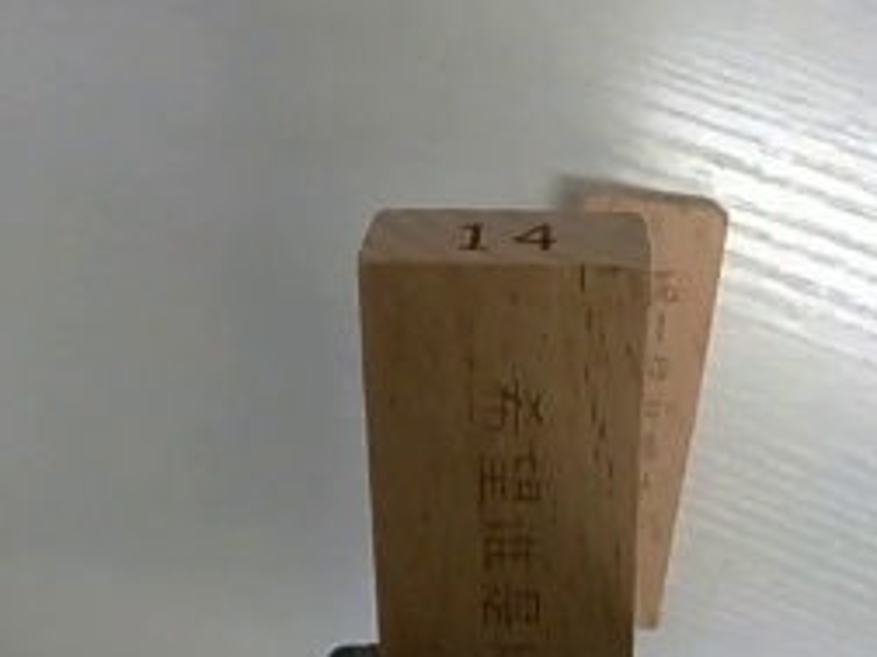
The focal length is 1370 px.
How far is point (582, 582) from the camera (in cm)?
12.7
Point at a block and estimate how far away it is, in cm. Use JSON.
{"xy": [506, 318], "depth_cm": 11.4}
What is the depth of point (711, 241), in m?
0.227
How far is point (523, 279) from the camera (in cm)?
11.3
